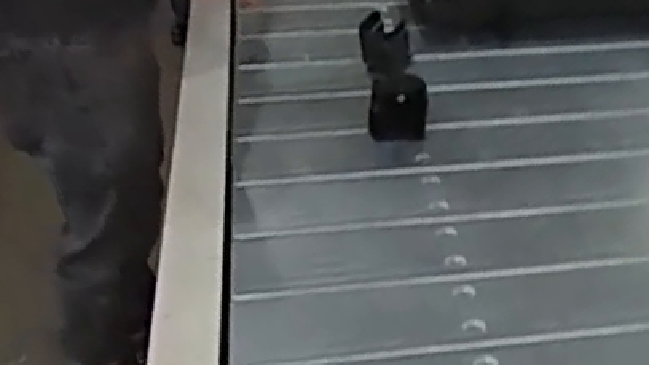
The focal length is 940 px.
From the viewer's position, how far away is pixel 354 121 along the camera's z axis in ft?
4.09

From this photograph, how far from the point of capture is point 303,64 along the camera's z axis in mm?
1430

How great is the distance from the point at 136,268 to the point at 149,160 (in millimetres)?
249

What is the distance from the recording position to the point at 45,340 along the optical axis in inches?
81.31

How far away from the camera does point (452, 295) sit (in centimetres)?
95.4

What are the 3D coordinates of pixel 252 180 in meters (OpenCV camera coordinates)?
(-0.084, -0.002, 1.150)

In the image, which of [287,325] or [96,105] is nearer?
[287,325]

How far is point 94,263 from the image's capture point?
1.57 m

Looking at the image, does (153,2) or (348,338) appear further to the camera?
(153,2)

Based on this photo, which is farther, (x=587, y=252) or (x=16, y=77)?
(x=16, y=77)

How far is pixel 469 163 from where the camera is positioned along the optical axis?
3.826ft

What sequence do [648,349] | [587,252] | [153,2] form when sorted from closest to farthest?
[648,349] < [587,252] < [153,2]

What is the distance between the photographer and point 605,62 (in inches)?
54.39

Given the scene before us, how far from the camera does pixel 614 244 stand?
1018 mm

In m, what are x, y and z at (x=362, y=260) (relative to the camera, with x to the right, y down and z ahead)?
(0.042, 0.084, 1.016)

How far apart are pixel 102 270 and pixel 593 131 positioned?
0.81 meters

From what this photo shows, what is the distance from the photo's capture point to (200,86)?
137.0 cm

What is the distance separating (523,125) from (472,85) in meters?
0.13

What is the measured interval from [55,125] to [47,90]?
0.05 m

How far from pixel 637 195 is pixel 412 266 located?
0.32 metres

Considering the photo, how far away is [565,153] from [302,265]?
39.5cm

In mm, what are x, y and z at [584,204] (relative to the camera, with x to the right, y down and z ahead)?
(307, 27, 1085)

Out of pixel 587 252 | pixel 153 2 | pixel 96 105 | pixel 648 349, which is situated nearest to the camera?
pixel 648 349
